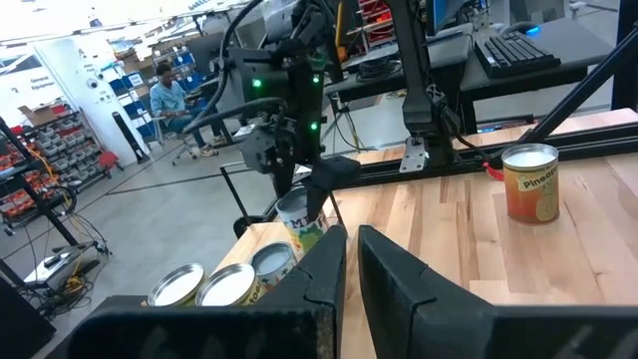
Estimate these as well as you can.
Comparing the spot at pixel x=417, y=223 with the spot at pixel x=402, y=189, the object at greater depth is the spot at pixel x=402, y=189.
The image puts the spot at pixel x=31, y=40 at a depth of 4.46 meters.
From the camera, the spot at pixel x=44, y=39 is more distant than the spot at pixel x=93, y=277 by 1.74 meters.
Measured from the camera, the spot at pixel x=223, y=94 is 0.39 meters away.
